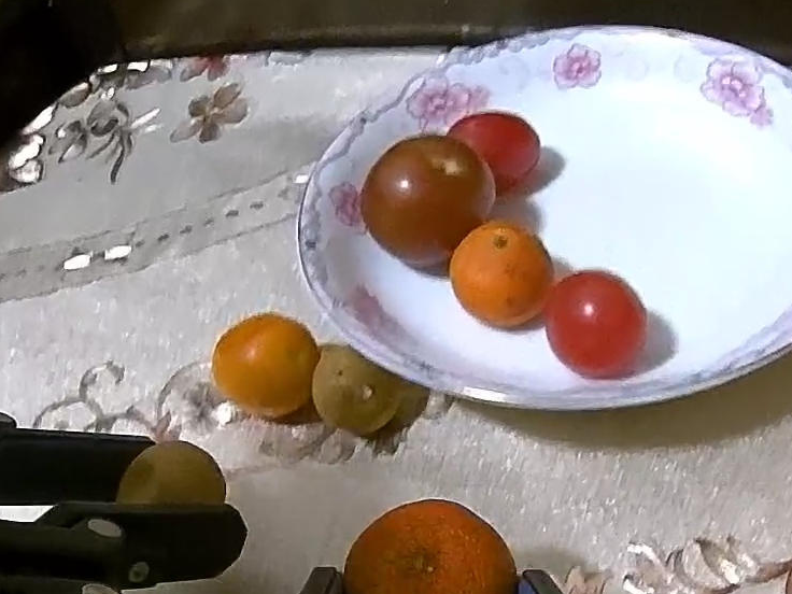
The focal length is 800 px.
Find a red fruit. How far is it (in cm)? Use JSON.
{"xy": [593, 319], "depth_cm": 20.0}
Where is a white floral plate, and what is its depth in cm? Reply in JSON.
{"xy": [695, 172], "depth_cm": 25.8}
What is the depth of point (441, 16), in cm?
32.9
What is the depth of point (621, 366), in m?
0.203
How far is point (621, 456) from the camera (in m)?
0.208
